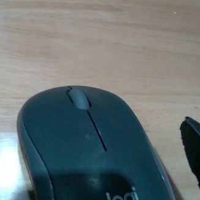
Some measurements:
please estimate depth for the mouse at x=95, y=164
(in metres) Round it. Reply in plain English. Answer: The estimated depth of the mouse at x=95, y=164 from the camera is 0.09 metres.
